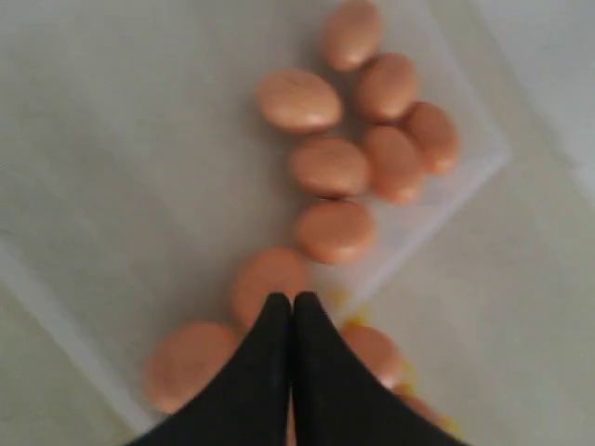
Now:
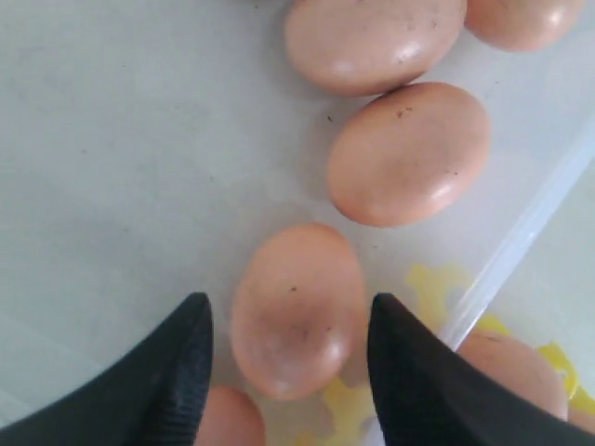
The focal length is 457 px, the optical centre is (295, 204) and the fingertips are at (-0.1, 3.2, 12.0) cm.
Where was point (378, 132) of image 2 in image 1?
[325, 213]
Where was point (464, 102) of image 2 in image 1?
[364, 213]
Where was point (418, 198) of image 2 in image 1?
[338, 249]
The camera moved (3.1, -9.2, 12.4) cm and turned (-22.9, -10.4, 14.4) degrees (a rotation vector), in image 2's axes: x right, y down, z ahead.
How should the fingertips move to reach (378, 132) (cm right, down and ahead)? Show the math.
Same point in image 1: (325, 213)
Lens distortion: small
With the camera's turn undone = (325, 213) rotated by (22.9, 10.4, -14.4) degrees = (393, 0)
Parallax in y = 0 - 132 = -132 px
Pixels from centre = 0 - 204 = -204 px
Depth = (focal length * move down - pixels from centre * move ahead) / parallax = (457 * (-9.2) - (-204) * 12.4) / (-132) = (-4204.4 - (-2529.6)) / (-132) = -1674.8 / (-132) = 12.7 cm
Right of the camera = (x - centre x) * depth / focal length = (378 - 295) * 12.7 / 457 = 2.3 cm
Down from the camera = (y - centre y) * depth / focal length = (132 - 204) * 12.7 / 457 = -2.0 cm
From the fingertips = (right, down, depth) - fingertips = (2.3, -2.0, 12.7) - (-0.1, 3.2, 12.0) = (2.4, -5.2, 0.7) cm
Between the fingers? no
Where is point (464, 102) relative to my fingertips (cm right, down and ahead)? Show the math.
Same point in image 1: (364, 213)
Lens distortion: small
With the camera's turn undone = (364, 213) rotated by (22.9, 10.4, -14.4) degrees = (437, -14)
Parallax in y = -14 - 102 = -116 px
Pixels from centre = -14 - 204 = -218 px
Depth = (focal length * move down - pixels from centre * move ahead) / parallax = (457 * (-9.2) - (-218) * 12.4) / (-116) = (-4204.4 - (-2703.2)) / (-116) = -1501.2 / (-116) = 12.9 cm
Right of the camera = (x - centre x) * depth / focal length = (464 - 295) * 12.9 / 457 = 4.8 cm
Down from the camera = (y - centre y) * depth / focal length = (102 - 204) * 12.9 / 457 = -2.9 cm
From the fingertips = (right, down, depth) - fingertips = (4.8, -2.9, 12.9) - (-0.1, 3.2, 12.0) = (4.9, -6.1, 0.9) cm
Between the fingers? no
